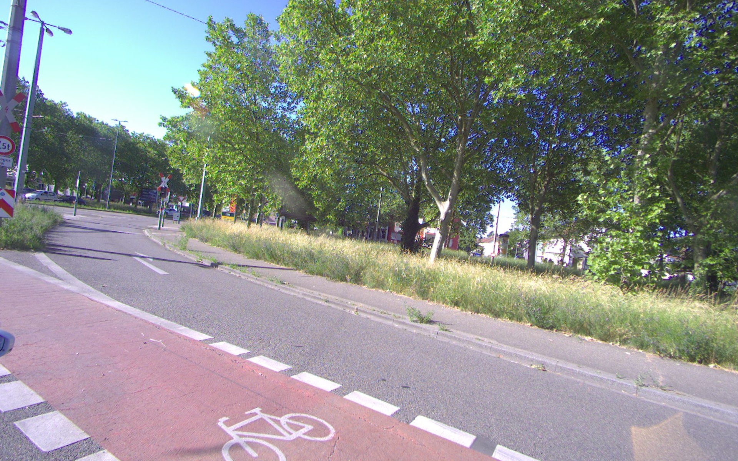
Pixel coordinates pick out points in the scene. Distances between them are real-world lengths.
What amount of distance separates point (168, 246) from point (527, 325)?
1579cm

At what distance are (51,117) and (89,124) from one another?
25.4 feet

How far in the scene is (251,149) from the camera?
25344 mm

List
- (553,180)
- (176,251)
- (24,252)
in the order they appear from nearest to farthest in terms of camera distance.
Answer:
(24,252) → (176,251) → (553,180)

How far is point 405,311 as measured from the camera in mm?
8348

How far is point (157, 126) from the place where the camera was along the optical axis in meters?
23.3

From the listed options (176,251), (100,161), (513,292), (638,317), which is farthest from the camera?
(100,161)

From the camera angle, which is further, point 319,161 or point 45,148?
point 45,148

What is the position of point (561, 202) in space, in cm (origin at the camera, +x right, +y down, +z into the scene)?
(1470, -287, 2919)

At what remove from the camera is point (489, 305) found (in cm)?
877

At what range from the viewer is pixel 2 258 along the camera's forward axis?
28.5 ft

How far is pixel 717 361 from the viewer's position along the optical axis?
6463 millimetres

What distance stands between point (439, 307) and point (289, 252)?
6834 mm

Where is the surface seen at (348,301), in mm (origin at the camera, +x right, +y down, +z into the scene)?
(-509, 1349, 8708)

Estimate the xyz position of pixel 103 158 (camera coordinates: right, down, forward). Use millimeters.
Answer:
(-49628, -14767, 70598)

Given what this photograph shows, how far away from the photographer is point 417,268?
36.7ft

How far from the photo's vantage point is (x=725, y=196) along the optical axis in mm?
15982

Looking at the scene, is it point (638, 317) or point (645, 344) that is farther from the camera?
point (638, 317)

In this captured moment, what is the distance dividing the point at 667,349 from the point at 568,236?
46.9 meters

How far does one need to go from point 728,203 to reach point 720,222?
1136 millimetres

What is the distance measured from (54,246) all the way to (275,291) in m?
8.09

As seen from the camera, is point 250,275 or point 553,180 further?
point 553,180

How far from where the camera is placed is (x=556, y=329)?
7907mm
